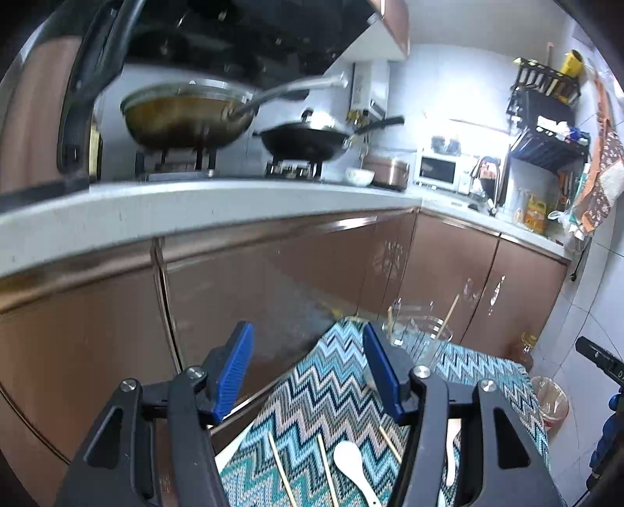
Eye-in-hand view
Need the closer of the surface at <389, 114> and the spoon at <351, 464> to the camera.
spoon at <351, 464>
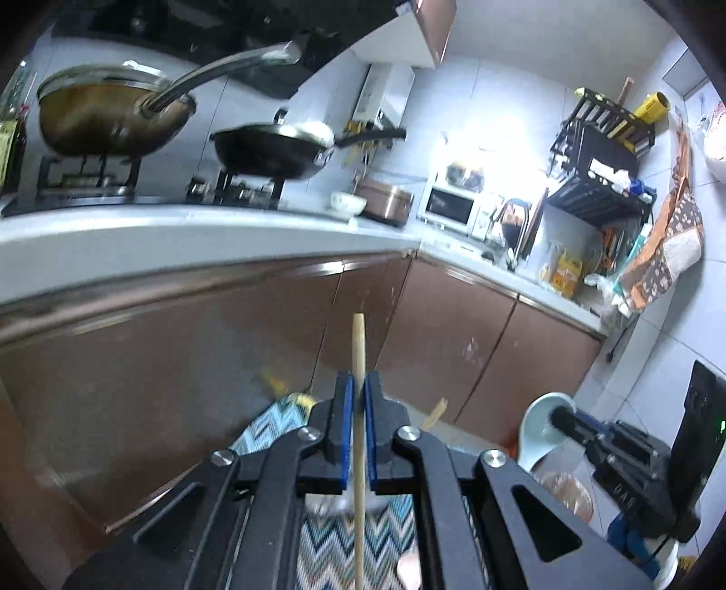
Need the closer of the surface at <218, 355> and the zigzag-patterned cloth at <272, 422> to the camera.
surface at <218, 355>
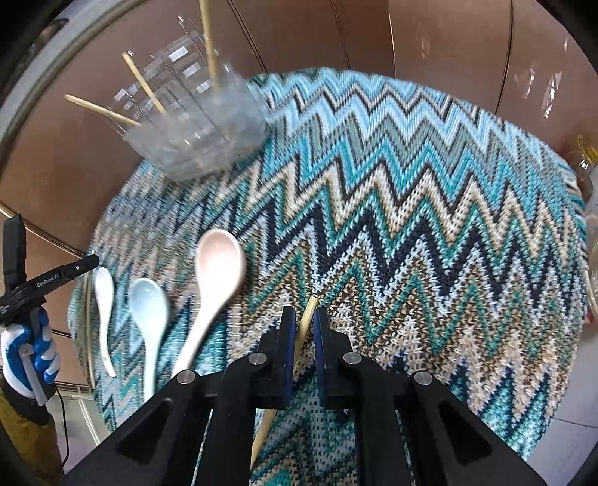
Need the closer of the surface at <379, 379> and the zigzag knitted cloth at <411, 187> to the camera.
surface at <379, 379>
